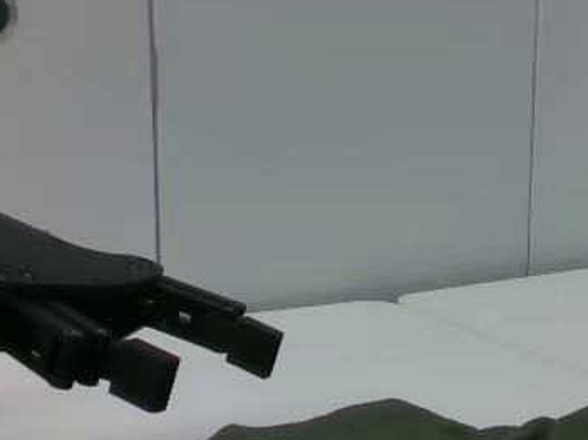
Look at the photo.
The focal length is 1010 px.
Query: Would you say the surface at (208, 37) is behind the surface at (9, 243), depth-wise, from the camera's view?
Result: yes
Query: What is the depth value of the surface at (267, 265)? Roughly is fine.
Result: 37 in
Query: how far away is the surface at (156, 293) from the camera in this shot
Roughly is fine.
Result: 20 in
Query: What depth does the camera see the surface at (528, 330) at? Roughly is fine.
Result: 33 in
Query: Which object lies further away from the lens, the surface at (233, 141) or the surface at (583, 47)?
Result: the surface at (583, 47)
Query: Quick check: how far is the surface at (9, 243) from the surface at (528, 330)? Roughly is fine.
Result: 19 in
Query: how far between the surface at (208, 37) and the surface at (267, 265)
Roughly is fine.
Result: 8 in
